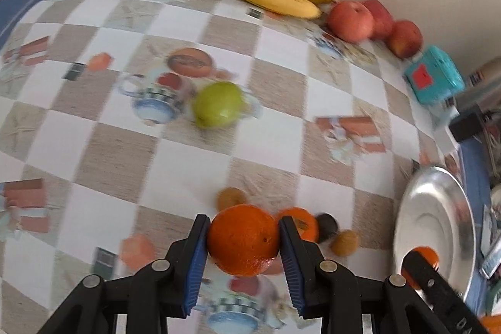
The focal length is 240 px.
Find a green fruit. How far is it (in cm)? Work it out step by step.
Position in the image: (219, 104)
Edge pixels: (192, 109), (243, 100)
Span in pixels = √((243 - 192)² + (109 - 100)²) = 52 px
Actual span ≈ 4.4 cm
Distance = focal length · actual span / span in pixels = 240 · 4.4 / 52 = 20.3 cm
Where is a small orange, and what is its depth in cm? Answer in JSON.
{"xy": [428, 253], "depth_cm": 13.6}
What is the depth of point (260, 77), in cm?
24.4
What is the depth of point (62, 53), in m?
0.20
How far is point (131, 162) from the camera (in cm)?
18.7
